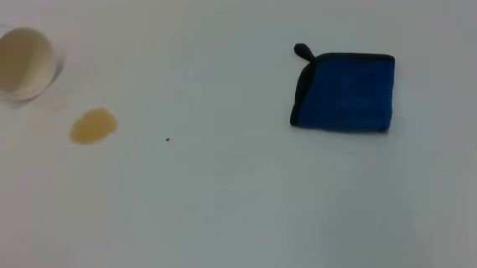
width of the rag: 11.2 centimeters
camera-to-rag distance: 59.7 centimeters
